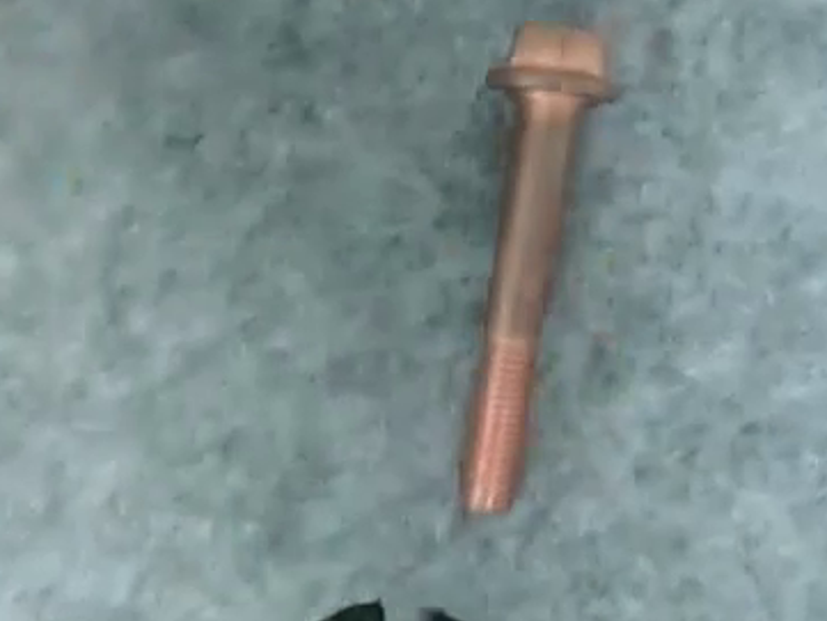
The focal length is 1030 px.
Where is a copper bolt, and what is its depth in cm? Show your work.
Pixel: (523, 278)
Edge pixels: (525, 457), (556, 23)
Size in pixels = sqrt((556 - 525)^2 + (457 - 23)^2) = 435 px
Real size: about 6.7 cm
Depth = focal length * real size / size in pixels = 1030 * 6.7 / 435 = 15.9 cm
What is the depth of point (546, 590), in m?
0.18
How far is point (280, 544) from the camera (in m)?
0.18
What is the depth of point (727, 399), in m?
0.17
